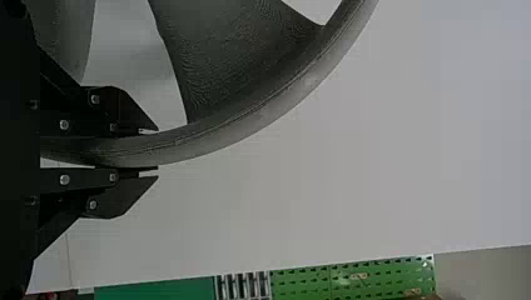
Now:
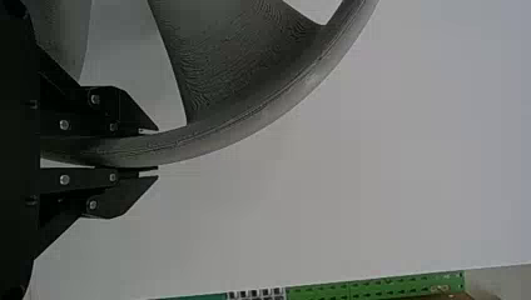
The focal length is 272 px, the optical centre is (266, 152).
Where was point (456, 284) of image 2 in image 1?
[428, 286]
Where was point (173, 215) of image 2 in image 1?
[189, 213]
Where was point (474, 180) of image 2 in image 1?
[415, 189]
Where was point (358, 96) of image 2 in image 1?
[332, 125]
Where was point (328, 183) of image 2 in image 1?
[309, 189]
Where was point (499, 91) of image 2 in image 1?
[432, 124]
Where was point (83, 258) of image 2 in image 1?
[115, 246]
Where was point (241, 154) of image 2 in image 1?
[243, 166]
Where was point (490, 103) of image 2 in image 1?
[426, 132]
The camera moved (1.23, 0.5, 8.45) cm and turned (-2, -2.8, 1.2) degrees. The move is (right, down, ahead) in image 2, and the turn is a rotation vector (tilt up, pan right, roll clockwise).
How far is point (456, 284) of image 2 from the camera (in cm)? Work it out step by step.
In image 1: (428, 286)
Lens distortion: small
Corrected for the turn = (428, 286) rotated by (2, 2.8, -1.2) degrees = (446, 275)
Parallax in x = 446 - 456 = -10 px
Pixels from centre = 446 - 266 = 180 px
Depth = (focal length * move right - pixels from centre * move ahead) / parallax = (272 * 1.23 - 180 * 8.45) / (-10) = (334.56 - 1521) / (-10) = -1186.44 / (-10) = 118.6 cm
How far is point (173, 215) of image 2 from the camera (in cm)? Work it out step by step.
In image 1: (189, 213)
Lens distortion: small
Corrected for the turn = (189, 213) rotated by (2, 2.8, -1.2) degrees = (205, 204)
Parallax in x = 205 - 173 = 32 px
Pixels from centre = 205 - 266 = -61 px
Depth = (focal length * move right - pixels from centre * move ahead) / parallax = (272 * 1.23 - (-61) * 8.45) / 32 = (334.56 - (-515.45)) / 32 = 850.01 / 32 = 26.6 cm
